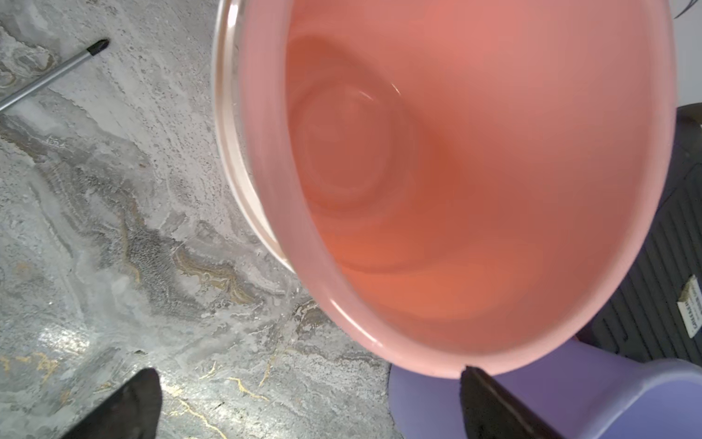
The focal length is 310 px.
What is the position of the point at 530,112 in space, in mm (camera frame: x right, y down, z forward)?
(105, -61, 201)

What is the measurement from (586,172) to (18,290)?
36.7 centimetres

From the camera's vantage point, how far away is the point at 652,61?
0.530ft

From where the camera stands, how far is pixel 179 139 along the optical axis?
0.218 metres

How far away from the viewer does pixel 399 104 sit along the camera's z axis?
248 millimetres

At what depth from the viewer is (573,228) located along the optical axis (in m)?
0.185

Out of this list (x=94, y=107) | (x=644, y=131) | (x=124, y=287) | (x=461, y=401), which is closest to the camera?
(x=461, y=401)

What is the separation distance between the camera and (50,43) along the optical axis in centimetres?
17.5

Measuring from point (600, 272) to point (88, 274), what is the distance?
0.317m

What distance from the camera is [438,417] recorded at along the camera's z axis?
8.8 centimetres

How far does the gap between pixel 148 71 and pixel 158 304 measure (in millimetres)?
163

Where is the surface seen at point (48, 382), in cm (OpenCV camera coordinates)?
(-22.5, 11.4, 20.8)

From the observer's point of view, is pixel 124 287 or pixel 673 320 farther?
pixel 673 320

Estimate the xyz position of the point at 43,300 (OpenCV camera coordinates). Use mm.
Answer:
(-222, 55, 200)

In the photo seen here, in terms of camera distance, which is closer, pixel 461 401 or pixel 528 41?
pixel 461 401

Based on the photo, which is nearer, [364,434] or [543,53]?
[543,53]

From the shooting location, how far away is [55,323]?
205 millimetres

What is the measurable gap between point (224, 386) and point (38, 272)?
16.2 cm

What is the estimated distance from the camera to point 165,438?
247 millimetres

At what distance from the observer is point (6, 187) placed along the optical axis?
7.10 inches

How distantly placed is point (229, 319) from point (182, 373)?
5.5cm

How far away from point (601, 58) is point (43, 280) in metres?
0.364

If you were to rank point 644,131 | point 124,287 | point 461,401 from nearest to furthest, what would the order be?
point 461,401 → point 644,131 → point 124,287
